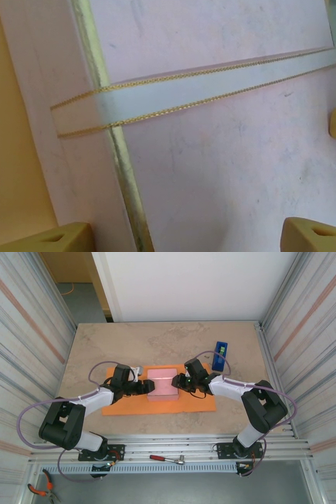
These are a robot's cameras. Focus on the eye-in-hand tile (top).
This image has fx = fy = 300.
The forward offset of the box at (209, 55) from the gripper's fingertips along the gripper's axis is 3 cm.
